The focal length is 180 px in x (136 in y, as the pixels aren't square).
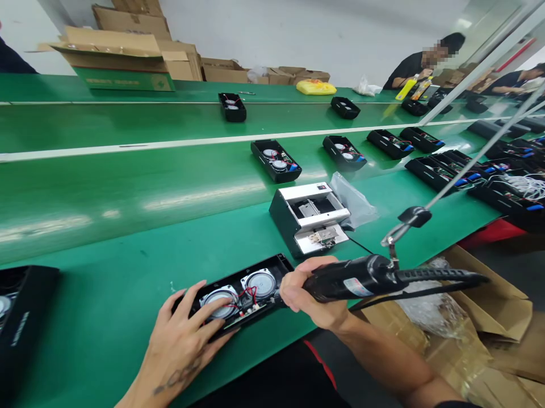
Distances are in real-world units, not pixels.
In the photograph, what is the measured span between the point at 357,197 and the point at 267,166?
333 millimetres

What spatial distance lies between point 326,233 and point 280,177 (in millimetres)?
294

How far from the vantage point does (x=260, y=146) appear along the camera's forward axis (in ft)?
2.102

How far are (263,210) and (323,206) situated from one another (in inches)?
6.64

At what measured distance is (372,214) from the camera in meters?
0.351

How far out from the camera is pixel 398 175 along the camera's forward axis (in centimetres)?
70.7

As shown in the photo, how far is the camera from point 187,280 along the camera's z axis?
385mm

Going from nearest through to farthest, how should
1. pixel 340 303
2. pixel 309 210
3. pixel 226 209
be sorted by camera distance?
pixel 340 303 → pixel 309 210 → pixel 226 209

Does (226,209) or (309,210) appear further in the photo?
(226,209)

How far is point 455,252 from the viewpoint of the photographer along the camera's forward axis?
97.5 cm

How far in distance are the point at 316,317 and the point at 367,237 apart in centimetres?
39.4

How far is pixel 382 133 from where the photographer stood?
84.4 cm

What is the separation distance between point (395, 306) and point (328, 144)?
1.014 meters

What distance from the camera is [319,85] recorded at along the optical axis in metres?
1.171

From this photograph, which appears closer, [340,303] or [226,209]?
[340,303]

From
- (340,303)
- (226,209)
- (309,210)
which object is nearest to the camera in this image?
(340,303)

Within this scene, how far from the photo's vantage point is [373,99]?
1.408 m

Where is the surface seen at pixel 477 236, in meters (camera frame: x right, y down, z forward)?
(1.409, 0.297, 1.119)

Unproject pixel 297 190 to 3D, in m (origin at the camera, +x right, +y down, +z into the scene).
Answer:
(0.055, -0.038, 0.387)

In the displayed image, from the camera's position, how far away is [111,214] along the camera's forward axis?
507mm

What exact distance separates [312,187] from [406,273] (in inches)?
11.61

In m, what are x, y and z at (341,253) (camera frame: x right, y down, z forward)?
(0.186, 0.175, 0.464)
